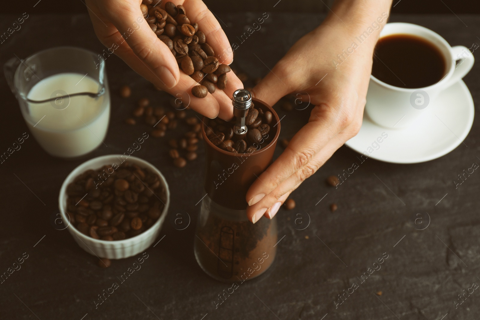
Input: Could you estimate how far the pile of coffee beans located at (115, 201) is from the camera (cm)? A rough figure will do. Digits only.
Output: 57
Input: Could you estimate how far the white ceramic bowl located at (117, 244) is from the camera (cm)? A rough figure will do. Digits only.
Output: 54
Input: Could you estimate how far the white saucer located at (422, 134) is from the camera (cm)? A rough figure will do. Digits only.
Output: 63
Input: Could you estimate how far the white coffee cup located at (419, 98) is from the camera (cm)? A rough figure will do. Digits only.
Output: 59
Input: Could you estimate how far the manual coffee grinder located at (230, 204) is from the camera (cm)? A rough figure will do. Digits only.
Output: 49
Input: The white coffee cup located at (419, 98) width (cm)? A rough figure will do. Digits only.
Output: 8
